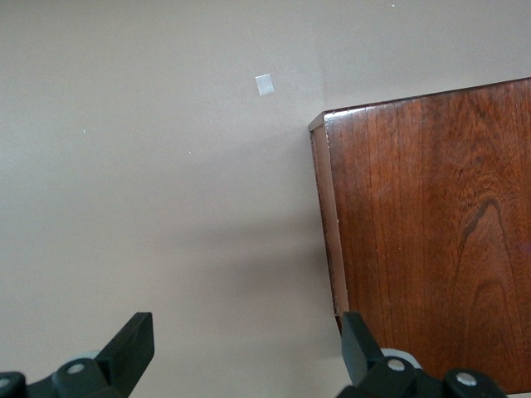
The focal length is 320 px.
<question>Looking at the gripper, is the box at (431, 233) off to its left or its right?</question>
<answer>right</answer>
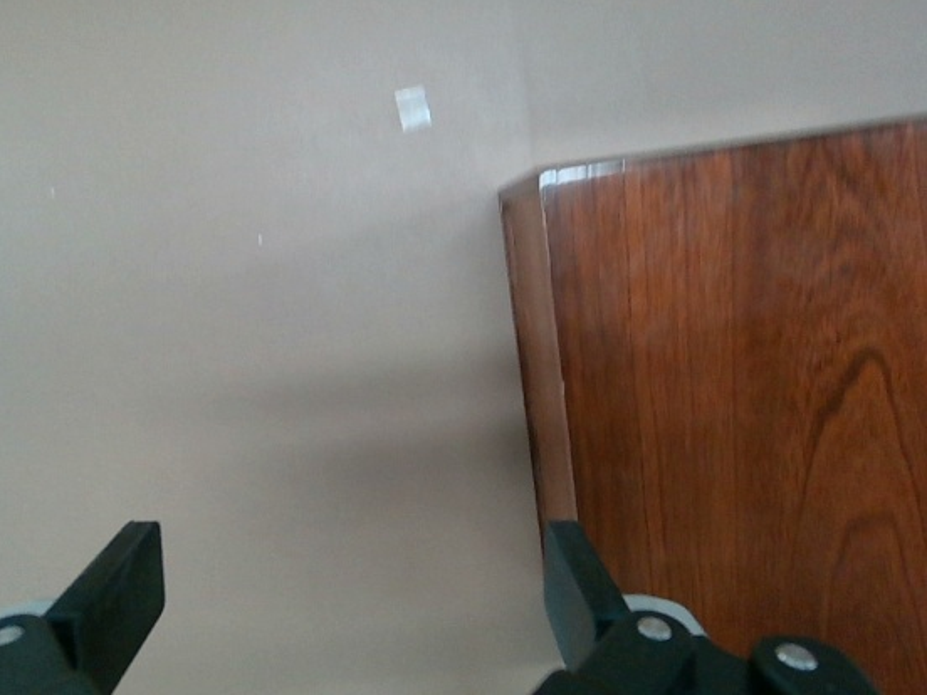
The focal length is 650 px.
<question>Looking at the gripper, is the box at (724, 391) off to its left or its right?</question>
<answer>right</answer>
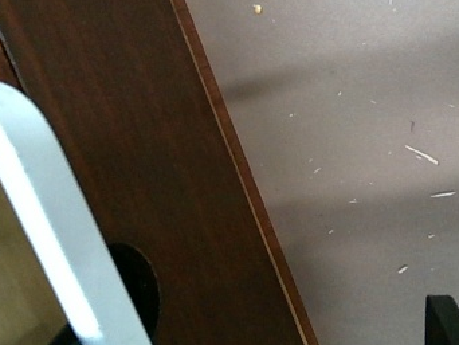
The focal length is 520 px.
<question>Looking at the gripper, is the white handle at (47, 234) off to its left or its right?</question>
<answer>left</answer>
